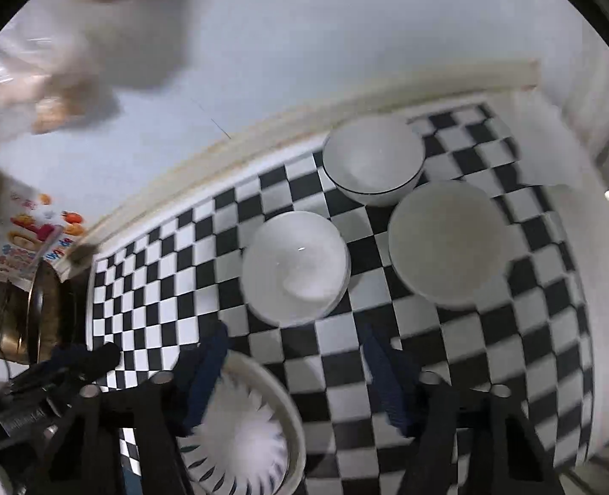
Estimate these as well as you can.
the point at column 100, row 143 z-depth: 27.8 cm
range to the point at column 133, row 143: 30.4 cm
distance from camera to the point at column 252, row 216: 34.7 cm
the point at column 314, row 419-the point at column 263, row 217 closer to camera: the point at column 314, row 419
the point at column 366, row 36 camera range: 22.3 cm
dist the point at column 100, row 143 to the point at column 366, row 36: 38.8 cm
